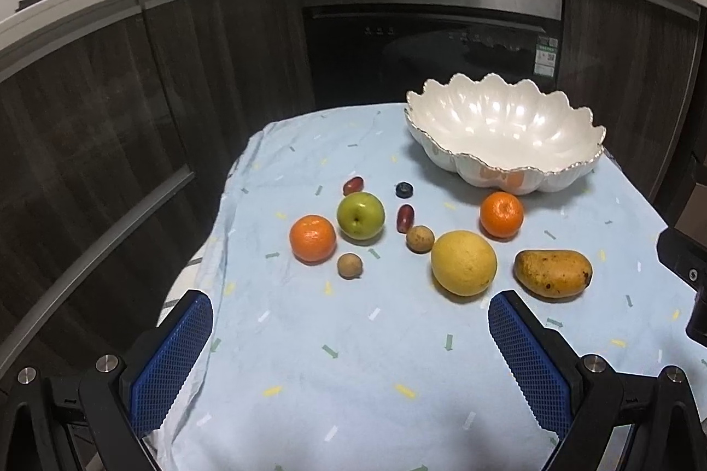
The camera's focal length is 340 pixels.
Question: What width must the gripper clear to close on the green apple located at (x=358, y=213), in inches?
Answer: ~1.8 in

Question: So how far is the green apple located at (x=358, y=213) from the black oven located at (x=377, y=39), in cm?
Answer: ~52.9 cm

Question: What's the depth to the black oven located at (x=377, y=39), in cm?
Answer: ~69.3 cm

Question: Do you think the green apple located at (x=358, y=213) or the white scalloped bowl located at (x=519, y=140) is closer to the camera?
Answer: the green apple

